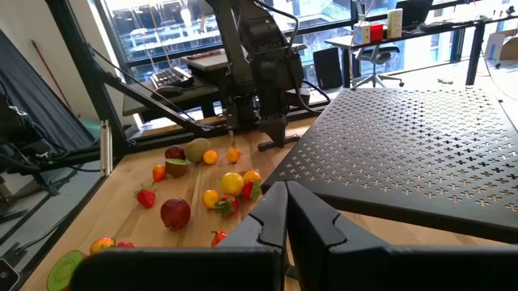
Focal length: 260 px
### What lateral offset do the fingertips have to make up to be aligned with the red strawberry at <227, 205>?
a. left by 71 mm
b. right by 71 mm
a

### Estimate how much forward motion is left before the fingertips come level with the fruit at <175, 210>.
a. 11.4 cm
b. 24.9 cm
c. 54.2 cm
b

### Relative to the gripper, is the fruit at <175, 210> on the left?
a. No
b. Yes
b

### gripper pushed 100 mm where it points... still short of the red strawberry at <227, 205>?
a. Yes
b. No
a

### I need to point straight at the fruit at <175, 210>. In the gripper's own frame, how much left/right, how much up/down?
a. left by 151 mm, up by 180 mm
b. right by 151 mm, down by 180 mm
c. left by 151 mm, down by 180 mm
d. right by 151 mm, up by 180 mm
c

